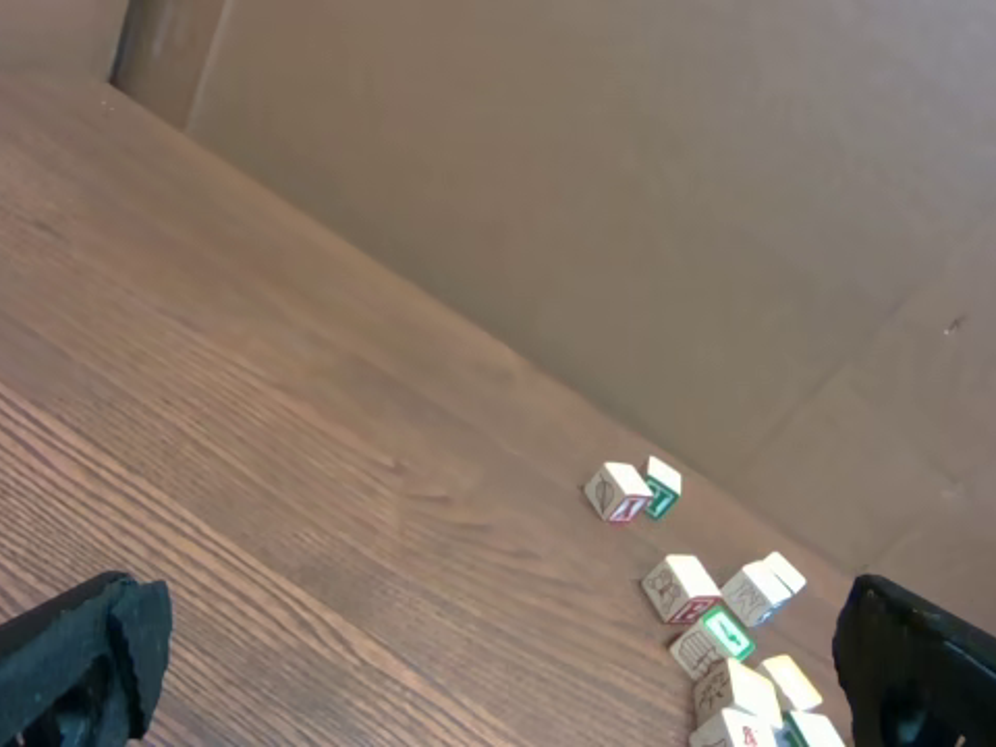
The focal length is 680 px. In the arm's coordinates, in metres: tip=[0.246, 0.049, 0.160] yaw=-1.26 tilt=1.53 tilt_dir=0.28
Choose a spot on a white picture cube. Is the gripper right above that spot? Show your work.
White picture cube: at (621, 496)
Spot straight below the gripper: below the image
Offset right in the image ≈ 0.201 m
Offset up in the image ≈ 0.303 m
Image right, in the arm's axes = (cos(yaw), sin(yaw)) = (cos(-1.26), sin(-1.26)) = (0.306, -0.952)
Image up, in the arm's axes = (-sin(yaw), cos(yaw)) = (0.952, 0.306)
Move = offset right × image right + offset up × image up = 0.201 × (0.306, -0.952) + 0.303 × (0.952, 0.306) = (0.350, -0.099) m
Target = tip + move = (0.246, 0.049) + (0.350, -0.099) = (0.596, -0.050) m
Length of the move = √(0.350² + (-0.099)²) = 0.364 m
Lined up (within 0.02 m)? 0.364 ≥ 0.02, so no
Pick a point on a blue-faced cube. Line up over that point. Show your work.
Blue-faced cube: at (662, 476)
Spot straight below the gripper: below the image
Offset right in the image ≈ 0.240 m
Offset up in the image ≈ 0.339 m
Image right, in the arm's axes = (cos(yaw), sin(yaw)) = (cos(-1.26), sin(-1.26)) = (0.306, -0.952)
Image up, in the arm's axes = (-sin(yaw), cos(yaw)) = (0.952, 0.306)
Move = offset right × image right + offset up × image up = 0.240 × (0.306, -0.952) + 0.339 × (0.952, 0.306) = (0.396, -0.125) m
Target = tip + move = (0.246, 0.049) + (0.396, -0.125) = (0.642, -0.076) m
Length of the move = √(0.396² + (-0.125)²) = 0.415 m
Lined up to begin with (within 0.02 m)? 0.415 ≥ 0.02, so no
